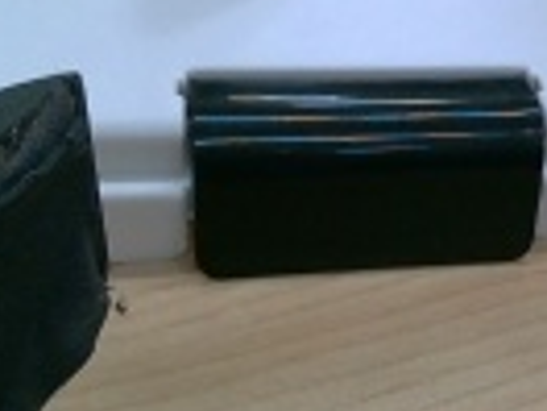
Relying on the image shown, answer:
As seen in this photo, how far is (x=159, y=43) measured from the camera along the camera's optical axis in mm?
183

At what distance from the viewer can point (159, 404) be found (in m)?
0.158

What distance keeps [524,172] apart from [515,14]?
4.4 centimetres

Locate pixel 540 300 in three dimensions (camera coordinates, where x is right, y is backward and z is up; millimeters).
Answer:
(52, -171, -19)

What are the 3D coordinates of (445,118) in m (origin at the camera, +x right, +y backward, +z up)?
(0.033, -0.169, 0.016)

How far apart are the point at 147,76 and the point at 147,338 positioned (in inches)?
1.87

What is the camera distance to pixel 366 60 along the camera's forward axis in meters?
0.180

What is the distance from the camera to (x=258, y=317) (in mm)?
170

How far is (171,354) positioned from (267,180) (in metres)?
0.034

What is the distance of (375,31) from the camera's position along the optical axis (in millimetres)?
187

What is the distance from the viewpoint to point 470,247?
0.577ft

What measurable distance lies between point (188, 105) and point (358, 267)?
0.044 m

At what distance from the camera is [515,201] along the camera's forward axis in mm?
171

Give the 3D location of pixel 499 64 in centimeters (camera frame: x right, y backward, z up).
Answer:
(4.6, -17.9, 2.9)

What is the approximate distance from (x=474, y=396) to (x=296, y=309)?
3.6 centimetres

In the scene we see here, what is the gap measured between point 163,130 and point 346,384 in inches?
2.16

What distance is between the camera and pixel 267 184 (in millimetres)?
167

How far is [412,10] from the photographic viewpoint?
19.3 centimetres
